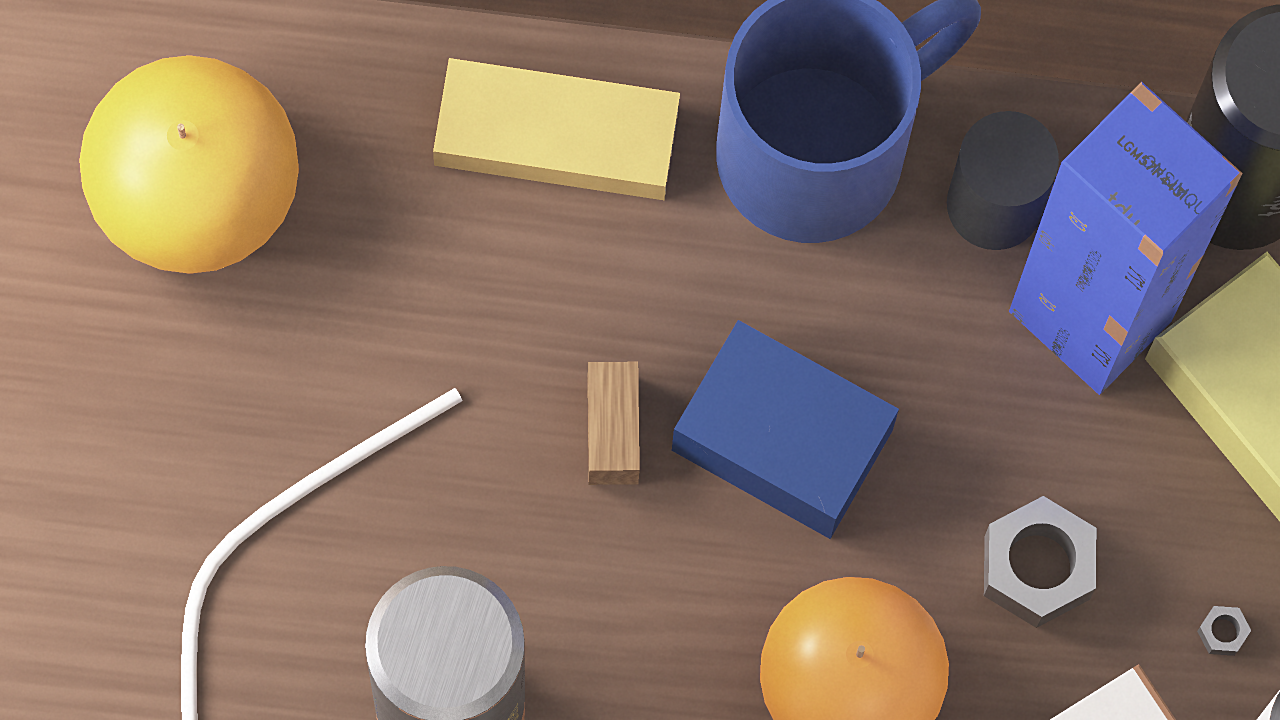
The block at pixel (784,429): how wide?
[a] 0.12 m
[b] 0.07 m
b
